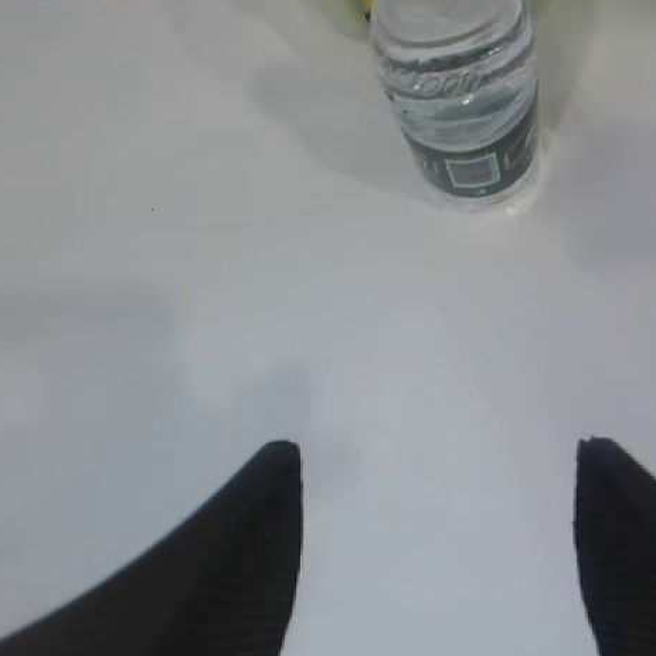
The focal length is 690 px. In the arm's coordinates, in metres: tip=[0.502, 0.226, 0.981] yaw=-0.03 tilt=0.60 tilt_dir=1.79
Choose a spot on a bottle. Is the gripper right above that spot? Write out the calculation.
Bottle: pixel (459, 97)
Spot straight below the gripper: (504, 466)
Offset right in the picture: about -0.007 m
Offset up in the picture: about 0.127 m
Picture right, in the arm's axes = (cos(yaw), sin(yaw)) = (cos(-0.03), sin(-0.03)) = (1.000, -0.030)
Picture up, in the arm's axes = (-sin(yaw), cos(yaw)) = (0.030, 1.000)
Move = offset right * picture right + offset up * picture up = -0.007 * (1.000, -0.030) + 0.127 * (0.030, 1.000) = (-0.003, 0.127) m
New position = tip + move = (0.502, 0.226) + (-0.003, 0.127) = (0.499, 0.353) m
Length of the move = sqrt((-0.003)^2 + 0.127^2) = 0.127 m
Lined up (within 0.02 m)? 0.127 >= 0.02, so no
